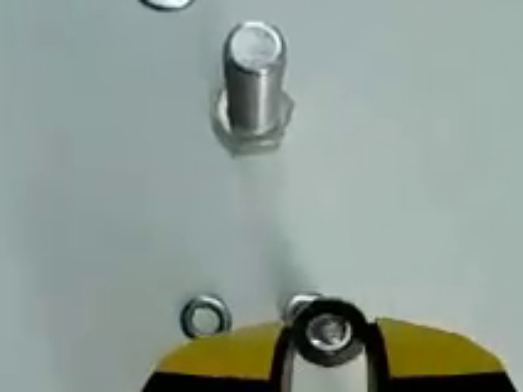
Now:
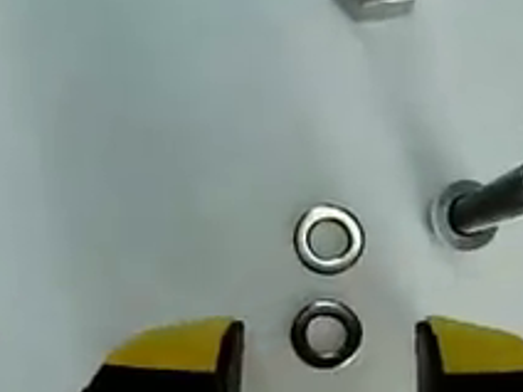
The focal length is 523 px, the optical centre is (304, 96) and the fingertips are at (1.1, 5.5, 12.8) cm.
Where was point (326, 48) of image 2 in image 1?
[209, 174]
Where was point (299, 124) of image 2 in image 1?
[187, 234]
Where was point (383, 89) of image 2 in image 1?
[253, 211]
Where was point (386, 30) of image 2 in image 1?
[259, 162]
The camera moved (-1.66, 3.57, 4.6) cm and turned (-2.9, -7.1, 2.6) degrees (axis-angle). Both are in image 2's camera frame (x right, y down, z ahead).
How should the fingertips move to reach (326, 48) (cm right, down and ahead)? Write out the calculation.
In image 1: (209, 174)
Lens distortion: small
Without the rotation = (209, 174) rotated by (2.9, 7.1, -2.6) degrees = (278, 149)
Parallax in y = 149 − 48 = 101 px
Pixels from centre = 149 − 96 = 53 px
Depth = (focal length × move down − pixels from centre × move ahead) / parallax = (523 × 3.57 − 53 × 4.6) / 101 = (1867.11 − 243.8) / 101 = 1623.31 / 101 = 16.1 cm
Right of the camera = (x − centre x) × depth / focal length = (326 − 304) × 16.1 / 523 = 0.7 cm
Down from the camera = (y − centre y) × depth / focal length = (48 − 96) × 16.1 / 523 = -1.5 cm
Offset = (right, down, depth) − fingertips = (0.7, -1.5, 16.1) − (1.1, 5.5, 12.8) = (-0.4, -7.0, 3.3) cm
Between the fingers? no
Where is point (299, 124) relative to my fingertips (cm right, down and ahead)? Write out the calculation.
In image 1: (187, 234)
Lens distortion: too large to triangulate
Depth ≈ 14.7 cm
Right of the camera = (x − centre x) × depth / focal length = (299 − 304) × 14.7 / 523 = -0.1 cm
Down from the camera = (y − centre y) × depth / focal length = (124 − 96) × 14.7 / 523 = 0.8 cm
Offset = (right, down, depth) − fingertips = (-0.1, 0.8, 14.7) − (1.1, 5.5, 12.8) = (-1.2, -4.7, 1.9) cm
Between the fingers? no
